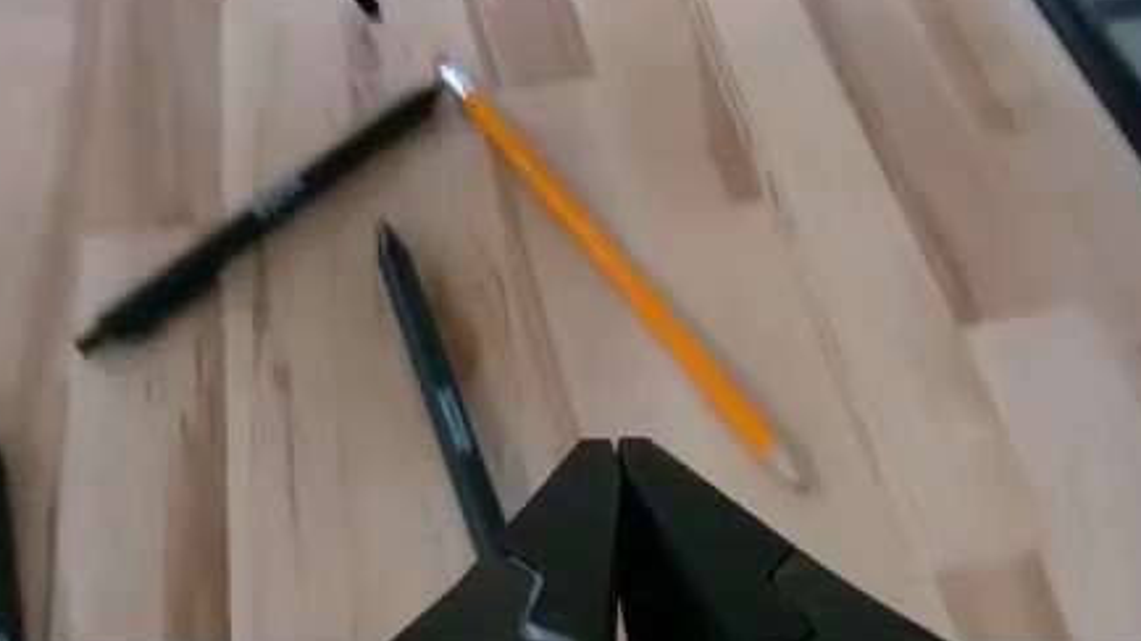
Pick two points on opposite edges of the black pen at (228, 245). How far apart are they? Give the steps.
Actual size ≈ 14.2 cm
Edges: (85, 353), (440, 86)
Size in the image = √((440 − 85)² + (353 − 86)²) = 444 px
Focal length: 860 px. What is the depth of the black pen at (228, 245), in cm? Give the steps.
Distance = focal length × actual size / size in the image = 860 × 14.2 / 444 = 27.5 cm
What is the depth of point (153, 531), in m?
0.224
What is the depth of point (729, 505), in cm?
8.4
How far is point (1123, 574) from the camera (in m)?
0.228
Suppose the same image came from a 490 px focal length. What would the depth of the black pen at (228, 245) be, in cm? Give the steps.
Distance = focal length × actual size / size in the image = 490 × 14.2 / 444 = 15.7 cm
